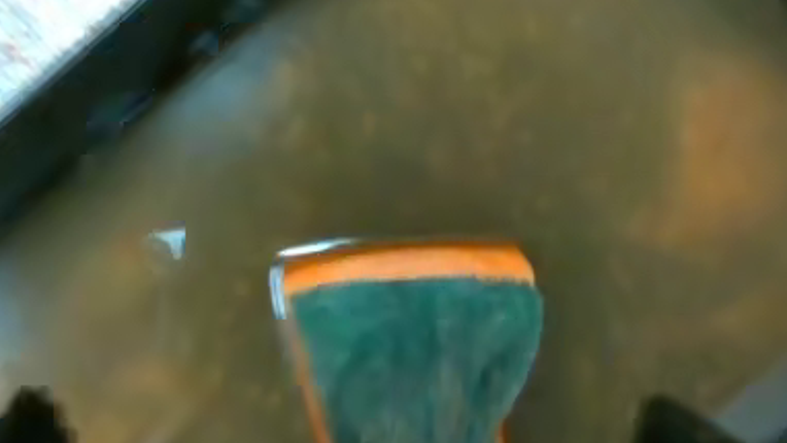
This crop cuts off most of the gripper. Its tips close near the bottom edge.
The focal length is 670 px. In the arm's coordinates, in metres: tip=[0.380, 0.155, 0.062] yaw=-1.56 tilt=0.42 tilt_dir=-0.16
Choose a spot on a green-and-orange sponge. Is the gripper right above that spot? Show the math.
Green-and-orange sponge: at (411, 382)
Spot straight below the gripper: (331, 362)
Offset right in the image ~ 0.015 m
Offset up in the image ~ -0.004 m
Image right, in the arm's axes = (cos(yaw), sin(yaw)) = (cos(-1.56), sin(-1.56)) = (0.011, -1.000)
Image up, in the arm's axes = (-sin(yaw), cos(yaw)) = (1.000, 0.011)
Move = offset right * image right + offset up * image up = 0.015 * (0.011, -1.000) + (-0.004) * (1.000, 0.011) = (-0.004, -0.015) m
New position = tip + move = (0.380, 0.155) + (-0.004, -0.015) = (0.376, 0.140) m
Length of the move = sqrt((-0.004)**2 + (-0.015)**2) = 0.016 m
Lined up (within 0.02 m)? 0.016 < 0.02, so yes
